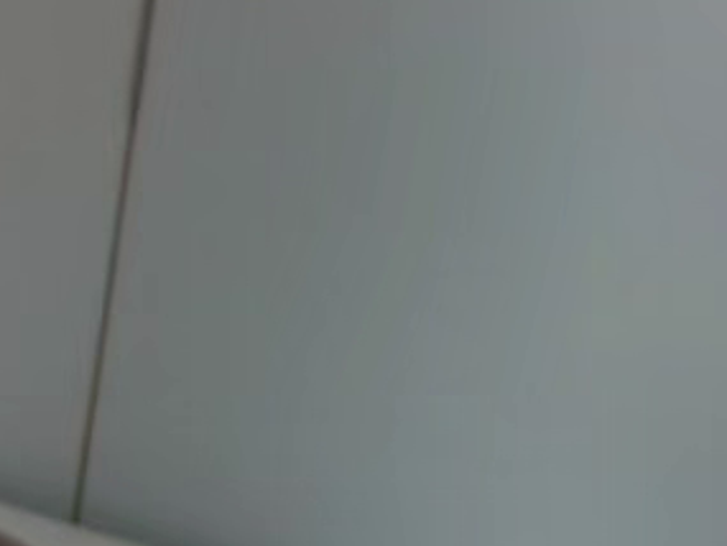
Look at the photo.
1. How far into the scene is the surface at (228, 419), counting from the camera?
About 59.9 centimetres.
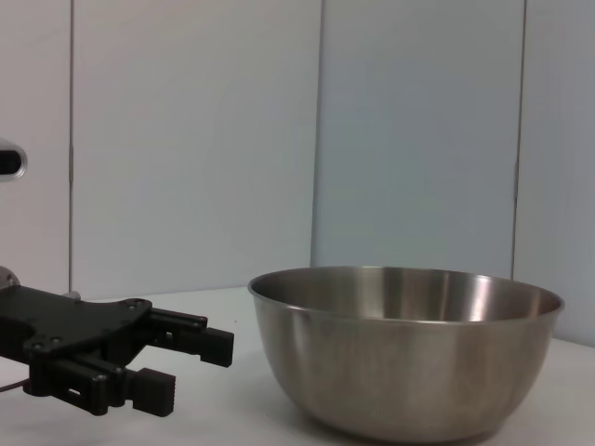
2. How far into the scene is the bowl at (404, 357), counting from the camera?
About 33.6 centimetres.
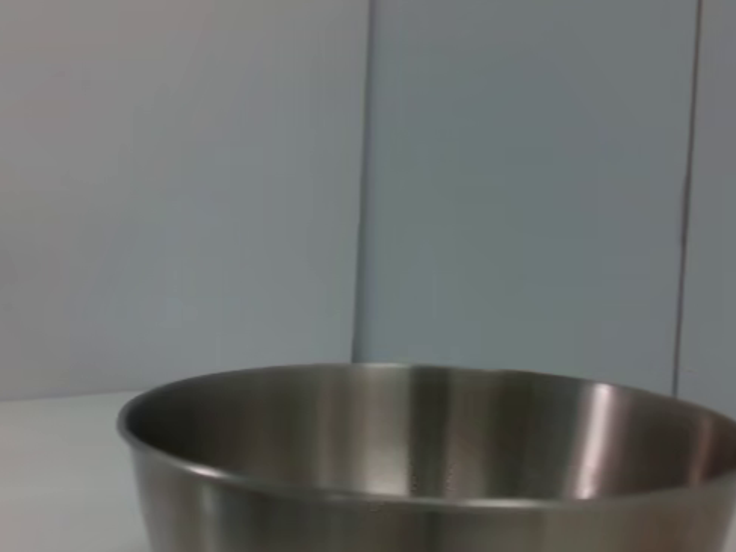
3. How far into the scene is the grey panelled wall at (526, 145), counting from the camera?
About 82.8 centimetres.
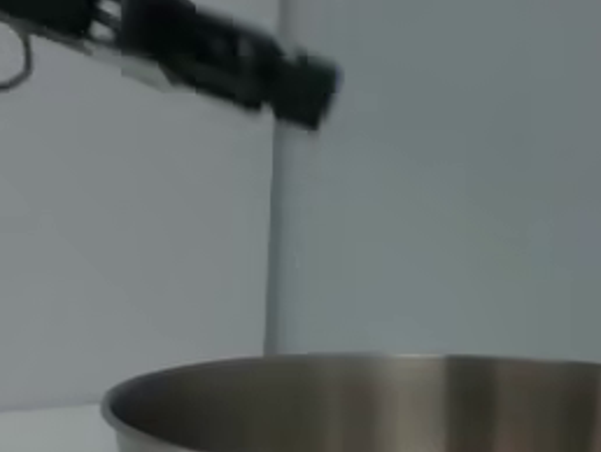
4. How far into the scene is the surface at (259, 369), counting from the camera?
About 50.3 centimetres.
